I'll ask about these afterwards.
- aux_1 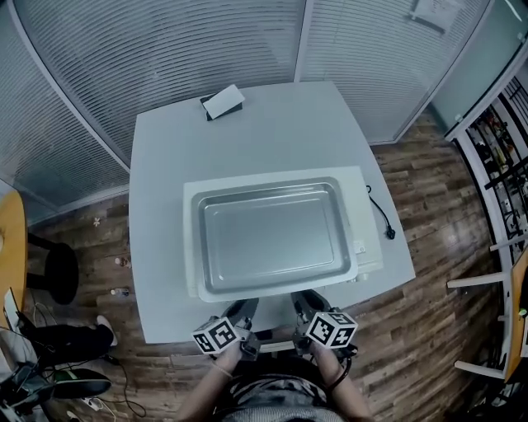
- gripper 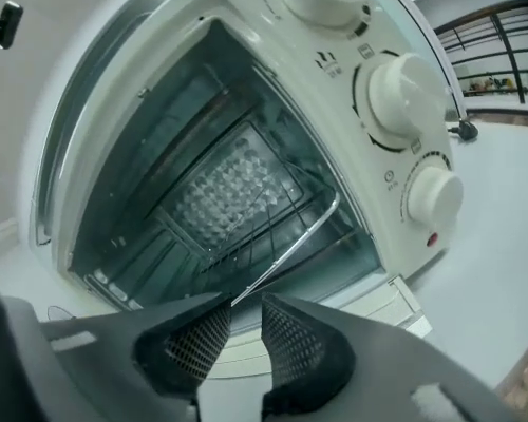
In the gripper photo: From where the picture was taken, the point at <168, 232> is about thirteen inches away.
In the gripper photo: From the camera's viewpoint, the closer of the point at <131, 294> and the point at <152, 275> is the point at <131, 294>.
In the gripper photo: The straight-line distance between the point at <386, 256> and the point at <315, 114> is four inches.
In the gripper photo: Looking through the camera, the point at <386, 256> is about four inches away.
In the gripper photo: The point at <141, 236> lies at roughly ten inches from the camera.
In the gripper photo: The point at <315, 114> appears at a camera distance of three inches.
